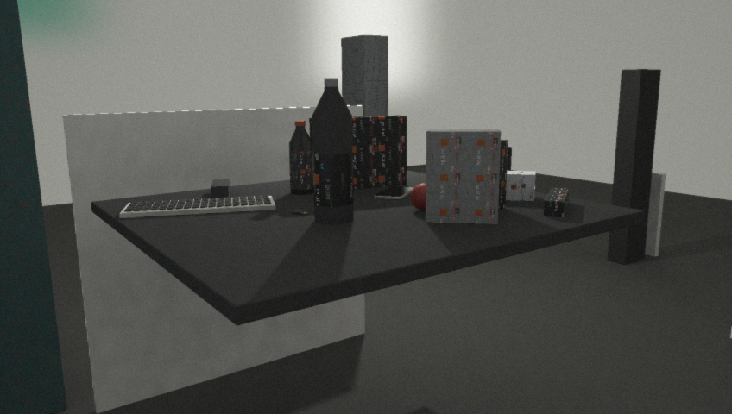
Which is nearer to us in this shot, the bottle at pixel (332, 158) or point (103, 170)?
The bottle at pixel (332, 158).
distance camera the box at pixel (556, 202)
Approx. 1.3 meters.
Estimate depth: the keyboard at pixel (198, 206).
Approx. 1.4 meters.
